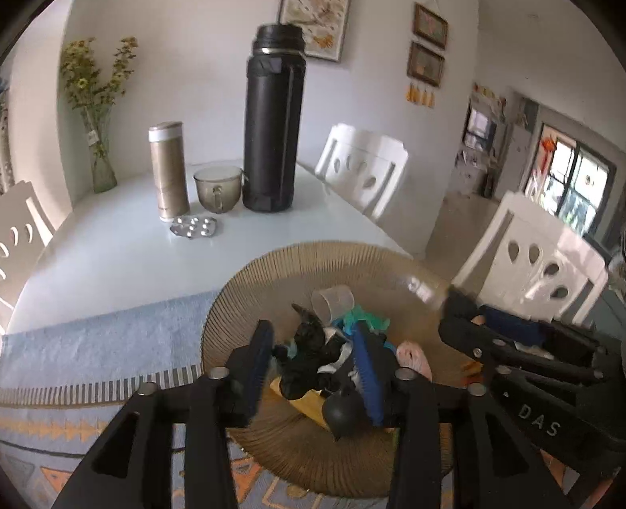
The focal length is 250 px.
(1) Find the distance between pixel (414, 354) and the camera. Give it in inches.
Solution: Pixel (414, 354) sits about 9.0 inches away.
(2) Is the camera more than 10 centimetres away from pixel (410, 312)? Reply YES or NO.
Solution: YES
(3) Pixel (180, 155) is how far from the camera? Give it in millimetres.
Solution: Maybe 388 millimetres.
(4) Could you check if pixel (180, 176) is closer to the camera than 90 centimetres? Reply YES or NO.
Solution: YES
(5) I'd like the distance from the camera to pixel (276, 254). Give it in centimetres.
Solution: Somewhere near 26.3 centimetres.
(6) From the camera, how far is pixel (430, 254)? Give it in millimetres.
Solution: It's roughly 1965 millimetres from the lens.
